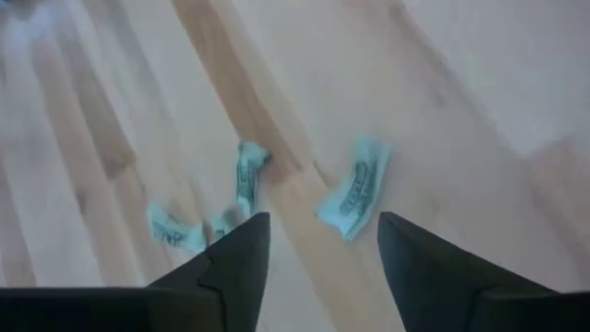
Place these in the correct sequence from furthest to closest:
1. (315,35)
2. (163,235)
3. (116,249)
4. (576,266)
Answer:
1. (116,249)
2. (163,235)
3. (315,35)
4. (576,266)

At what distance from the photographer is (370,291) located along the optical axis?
182 millimetres

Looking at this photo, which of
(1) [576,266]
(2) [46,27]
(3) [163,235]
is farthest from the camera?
(2) [46,27]

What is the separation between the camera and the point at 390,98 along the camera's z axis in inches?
7.26

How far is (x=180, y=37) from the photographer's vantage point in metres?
0.252

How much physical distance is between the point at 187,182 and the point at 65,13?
9.26 inches

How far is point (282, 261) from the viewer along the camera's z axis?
20.4 cm

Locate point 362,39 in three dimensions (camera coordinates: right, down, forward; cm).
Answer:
(4.1, -7.7, 19.3)

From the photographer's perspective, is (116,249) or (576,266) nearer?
(576,266)

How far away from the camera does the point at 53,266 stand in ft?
0.969

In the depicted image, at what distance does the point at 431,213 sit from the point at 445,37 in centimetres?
9.7

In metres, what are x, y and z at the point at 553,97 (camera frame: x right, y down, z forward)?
(0.126, -0.033, 0.154)

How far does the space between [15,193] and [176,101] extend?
9.05 inches

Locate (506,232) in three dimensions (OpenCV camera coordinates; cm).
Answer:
(10.6, 3.3, 15.8)

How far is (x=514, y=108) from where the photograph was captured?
6.32 inches

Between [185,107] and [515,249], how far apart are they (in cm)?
23.0

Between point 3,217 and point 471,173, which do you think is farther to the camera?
point 3,217

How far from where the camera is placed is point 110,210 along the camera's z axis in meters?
0.270

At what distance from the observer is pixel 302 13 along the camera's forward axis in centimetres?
21.0

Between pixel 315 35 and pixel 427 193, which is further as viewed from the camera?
pixel 315 35

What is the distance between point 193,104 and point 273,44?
0.250 feet

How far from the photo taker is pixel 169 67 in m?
0.254

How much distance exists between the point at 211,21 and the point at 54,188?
223 millimetres
